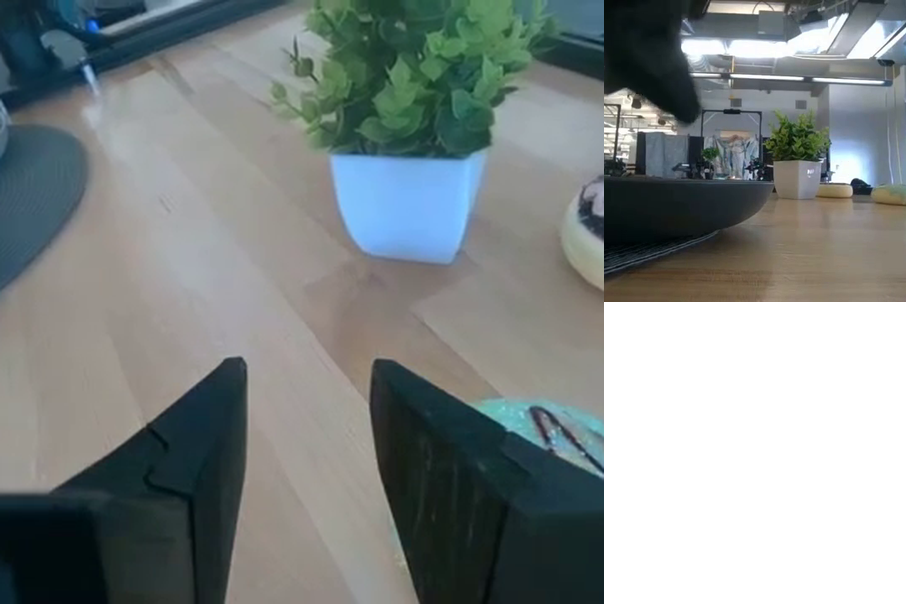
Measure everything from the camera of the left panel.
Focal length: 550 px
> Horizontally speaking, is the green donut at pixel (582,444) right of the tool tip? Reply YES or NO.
YES
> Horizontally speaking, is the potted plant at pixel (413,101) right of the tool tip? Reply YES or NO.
YES
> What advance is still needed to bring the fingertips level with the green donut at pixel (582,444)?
Around 2.0 inches to go.
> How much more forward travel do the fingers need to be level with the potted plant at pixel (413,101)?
Around 5.1 inches to go.
